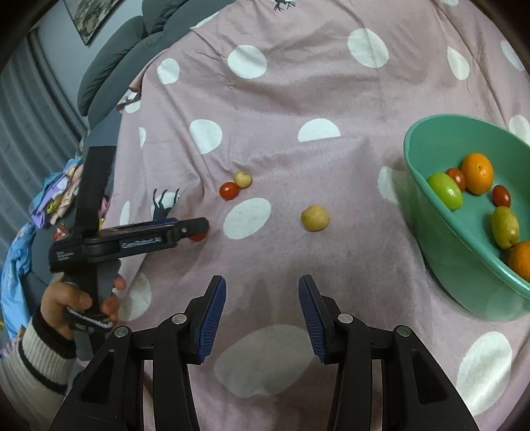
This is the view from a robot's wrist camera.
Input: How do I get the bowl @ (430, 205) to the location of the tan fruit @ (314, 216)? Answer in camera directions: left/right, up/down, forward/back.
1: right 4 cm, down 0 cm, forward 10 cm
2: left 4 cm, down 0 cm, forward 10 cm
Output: 2: left 4 cm, down 0 cm, forward 10 cm
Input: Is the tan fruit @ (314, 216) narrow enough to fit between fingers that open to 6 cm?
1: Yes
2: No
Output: 1: Yes
